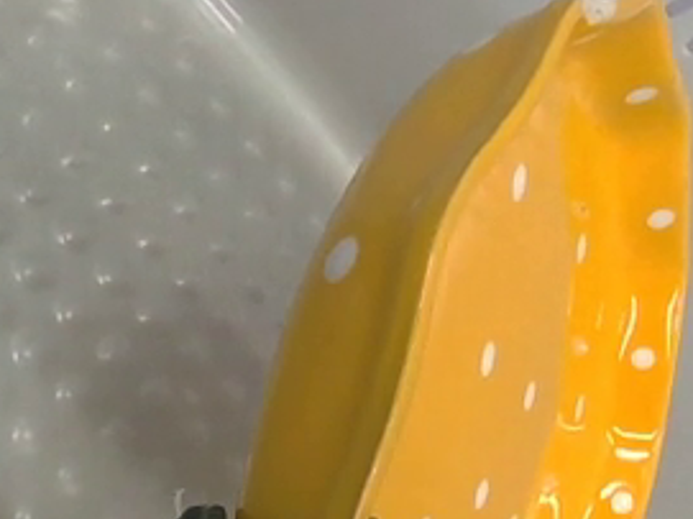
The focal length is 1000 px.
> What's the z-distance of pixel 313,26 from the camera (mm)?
347
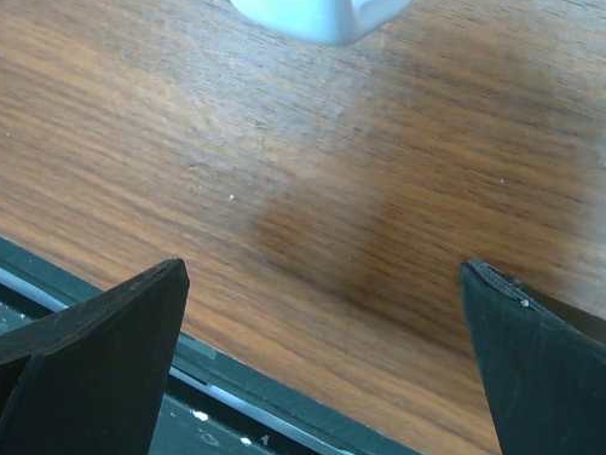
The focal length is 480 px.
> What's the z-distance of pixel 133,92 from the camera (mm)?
170
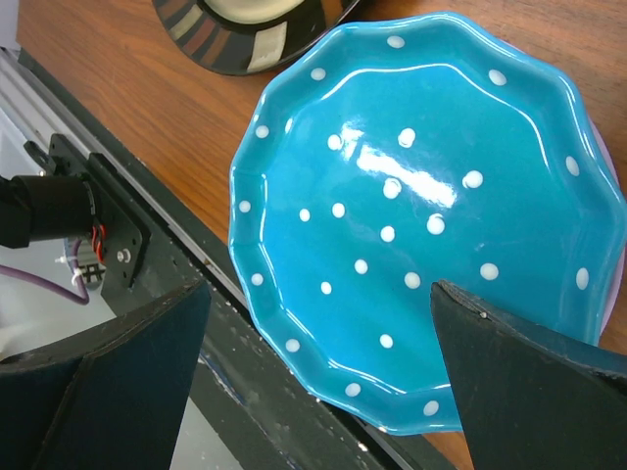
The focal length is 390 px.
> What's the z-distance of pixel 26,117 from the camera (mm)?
482
